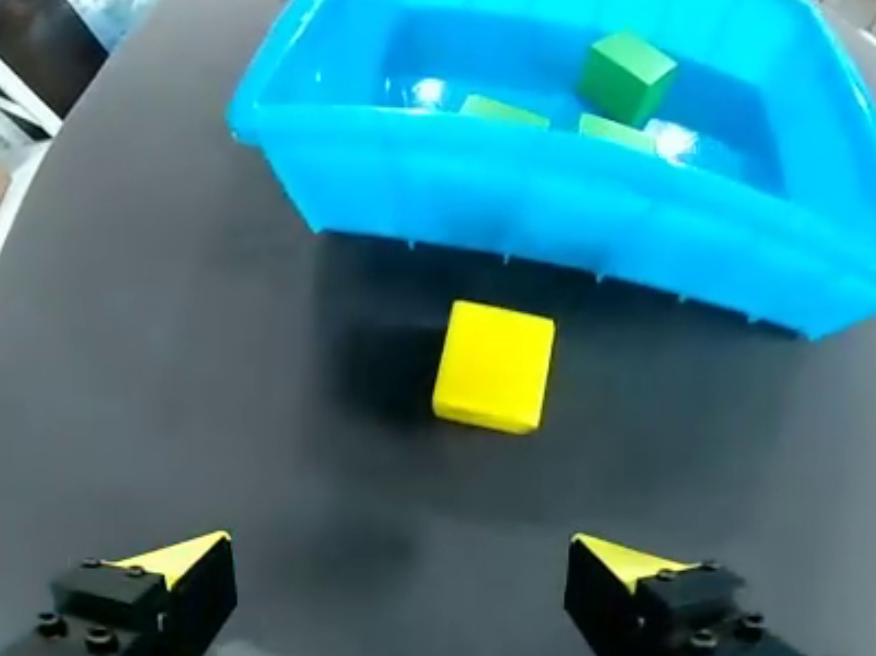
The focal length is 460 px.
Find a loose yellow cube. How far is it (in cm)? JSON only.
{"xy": [495, 367], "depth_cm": 12.6}
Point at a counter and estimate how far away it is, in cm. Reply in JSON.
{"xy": [225, 409], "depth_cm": 16.3}
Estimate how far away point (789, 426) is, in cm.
13.7
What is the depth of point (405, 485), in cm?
15.1
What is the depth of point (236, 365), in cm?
16.6
